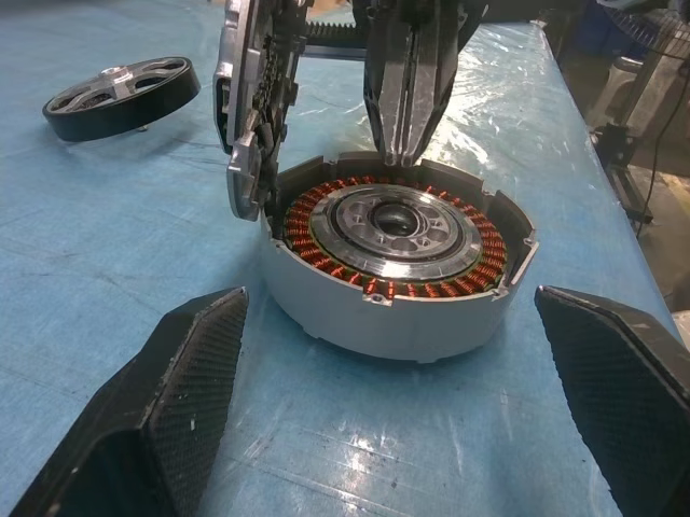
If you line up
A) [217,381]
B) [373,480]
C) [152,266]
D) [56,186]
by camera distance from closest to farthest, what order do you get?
1. [217,381]
2. [373,480]
3. [152,266]
4. [56,186]

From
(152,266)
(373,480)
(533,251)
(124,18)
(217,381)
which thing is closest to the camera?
(217,381)

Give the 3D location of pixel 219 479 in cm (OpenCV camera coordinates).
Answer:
(-3.0, 5.3, 10.1)

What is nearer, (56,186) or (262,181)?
(262,181)

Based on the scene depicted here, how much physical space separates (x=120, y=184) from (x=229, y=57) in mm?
132

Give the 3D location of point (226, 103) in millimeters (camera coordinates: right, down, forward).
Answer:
(-27, -36, 98)

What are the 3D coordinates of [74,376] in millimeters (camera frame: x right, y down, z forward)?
(-75, 33, 118)

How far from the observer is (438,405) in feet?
0.407

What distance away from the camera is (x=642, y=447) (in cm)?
6.6

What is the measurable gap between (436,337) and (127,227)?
13.1cm

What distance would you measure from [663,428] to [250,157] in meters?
0.094

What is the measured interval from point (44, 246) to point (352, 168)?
0.120 meters

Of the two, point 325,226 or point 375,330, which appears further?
point 325,226

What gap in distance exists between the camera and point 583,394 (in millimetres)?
83

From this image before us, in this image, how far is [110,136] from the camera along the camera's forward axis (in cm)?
21.9

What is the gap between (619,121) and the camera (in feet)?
3.346

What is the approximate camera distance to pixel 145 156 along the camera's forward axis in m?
0.225

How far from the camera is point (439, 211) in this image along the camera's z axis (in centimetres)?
15.0

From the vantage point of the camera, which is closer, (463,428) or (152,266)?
(463,428)

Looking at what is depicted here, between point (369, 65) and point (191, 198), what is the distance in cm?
10.5

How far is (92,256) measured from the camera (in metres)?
0.157

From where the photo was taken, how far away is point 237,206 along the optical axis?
0.109 metres

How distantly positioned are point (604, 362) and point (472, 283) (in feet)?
0.164
